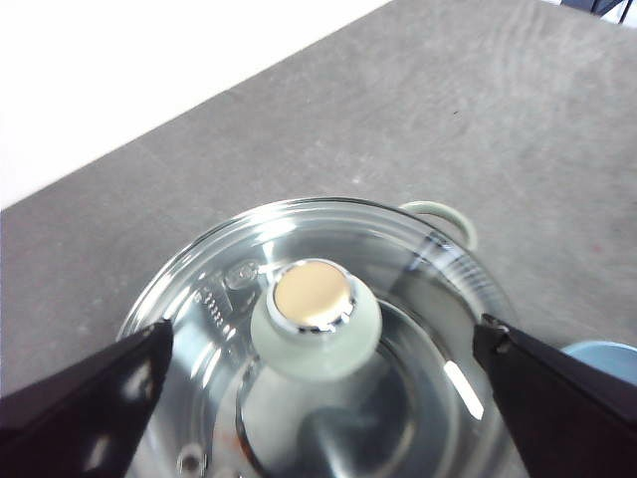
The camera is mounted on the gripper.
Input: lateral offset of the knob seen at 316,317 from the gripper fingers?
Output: Left: 0.5 cm.
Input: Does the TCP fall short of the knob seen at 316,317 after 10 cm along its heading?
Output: No.
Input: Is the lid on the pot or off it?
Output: On the pot.
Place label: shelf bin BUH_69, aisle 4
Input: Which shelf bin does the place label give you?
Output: Shelf bin BUH_69
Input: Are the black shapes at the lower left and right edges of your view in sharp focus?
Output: No, the black shapes at the lower edges look blurry.
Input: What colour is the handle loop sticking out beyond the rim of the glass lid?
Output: The handle loop is a pale grey-green.
